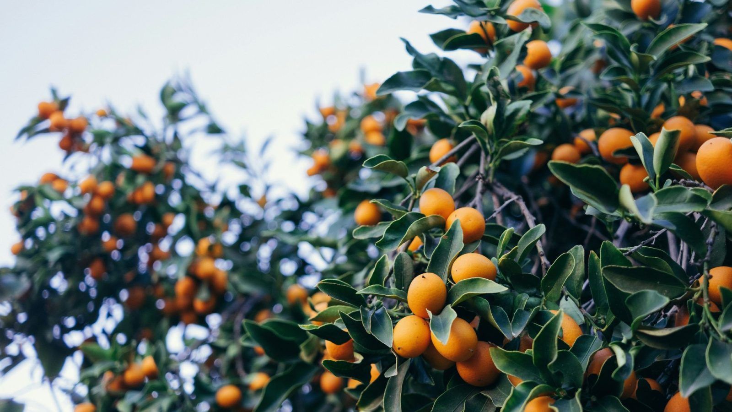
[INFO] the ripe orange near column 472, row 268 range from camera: 69.1 centimetres
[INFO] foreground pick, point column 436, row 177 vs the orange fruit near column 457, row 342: the orange fruit near column 457, row 342
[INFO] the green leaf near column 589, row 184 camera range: 66.2 centimetres
